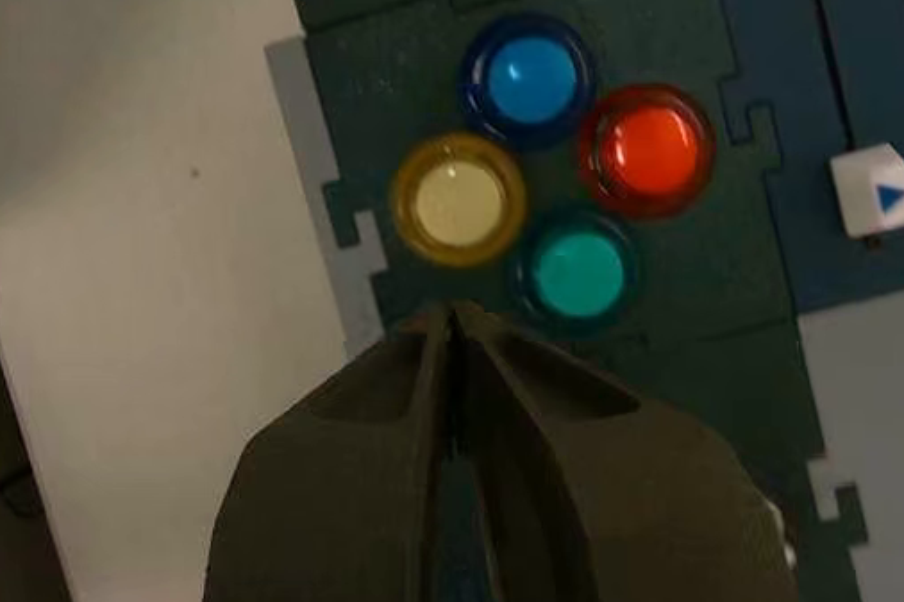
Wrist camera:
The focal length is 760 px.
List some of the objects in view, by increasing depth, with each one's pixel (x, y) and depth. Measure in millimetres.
blue push button: [531, 79], 176 mm
red push button: [645, 150], 177 mm
green push button: [581, 274], 180 mm
yellow push button: [458, 199], 181 mm

